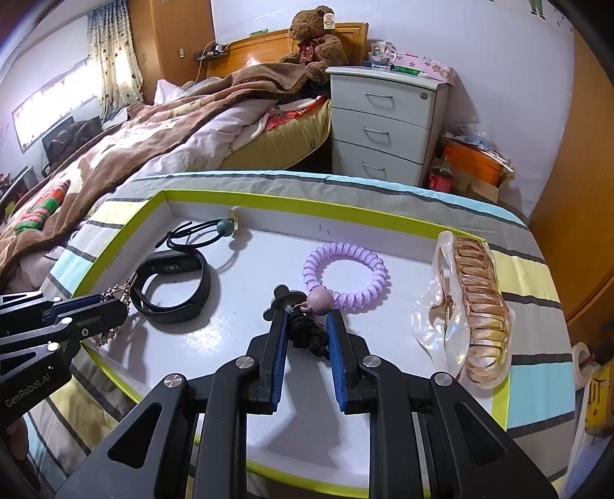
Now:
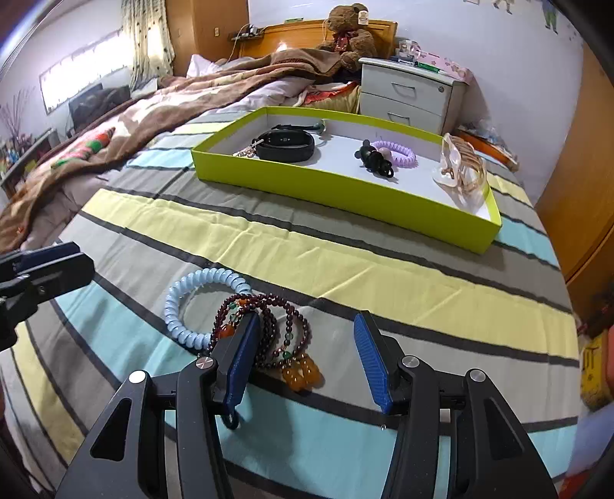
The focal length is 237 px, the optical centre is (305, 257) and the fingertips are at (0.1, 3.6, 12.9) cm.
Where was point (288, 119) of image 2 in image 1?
[194, 209]
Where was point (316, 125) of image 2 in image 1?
[219, 228]
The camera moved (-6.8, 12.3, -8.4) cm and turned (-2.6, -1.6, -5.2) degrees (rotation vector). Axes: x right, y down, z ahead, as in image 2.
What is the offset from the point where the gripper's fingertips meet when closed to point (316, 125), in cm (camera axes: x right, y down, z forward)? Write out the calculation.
Match in image 1: (219, 228)
Lens distortion: significant, but it mostly cancels in the depth
With the camera's turn undone = (219, 228) rotated by (2.6, 1.6, 5.2) degrees = (229, 210)
Parallax in x = 229 - 316 = -87 px
Pixels from centre = 229 - 305 = -76 px
Depth = (focal length * move right - pixels from centre * move ahead) / parallax = (237 * (-6.8) - (-76) * (-8.4)) / (-87) = (-1611.6 - 638.4) / (-87) = -2250 / (-87) = 25.9 cm
Right of the camera: about 1.3 cm
Down from the camera: about -16.3 cm
Offset = (right, down, depth) - fingertips = (1.3, -16.3, 25.9) - (0.1, 3.6, 12.9) = (1.2, -19.9, 13.0) cm
Between the fingers? no
